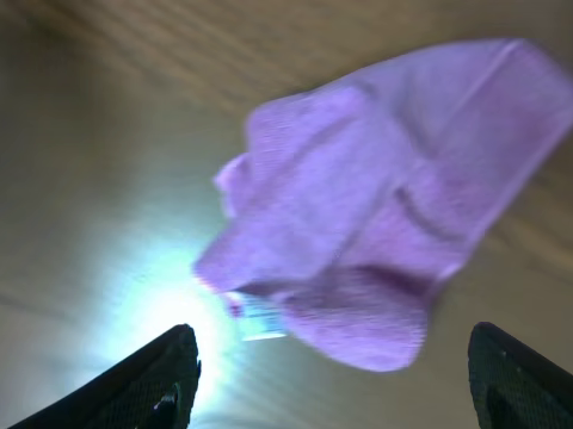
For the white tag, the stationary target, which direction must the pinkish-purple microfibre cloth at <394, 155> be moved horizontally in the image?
Left
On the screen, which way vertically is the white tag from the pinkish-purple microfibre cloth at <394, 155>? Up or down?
Down
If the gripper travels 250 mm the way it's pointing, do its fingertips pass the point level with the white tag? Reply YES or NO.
YES
